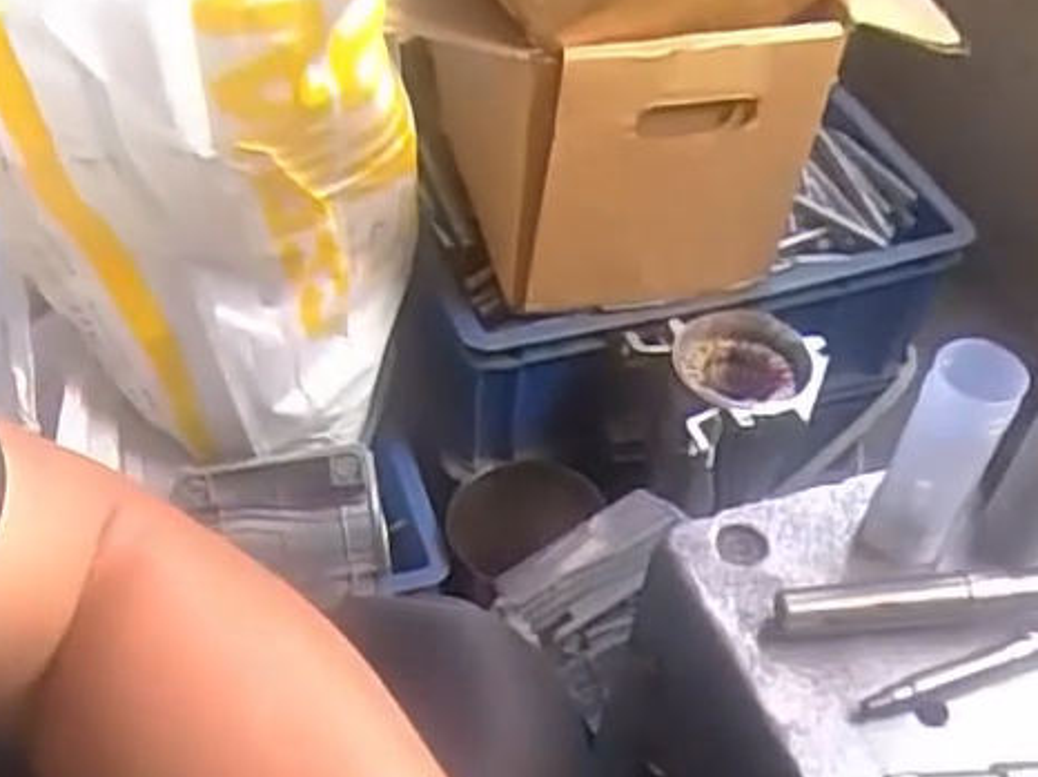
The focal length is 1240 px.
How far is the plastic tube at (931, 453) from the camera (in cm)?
51.0
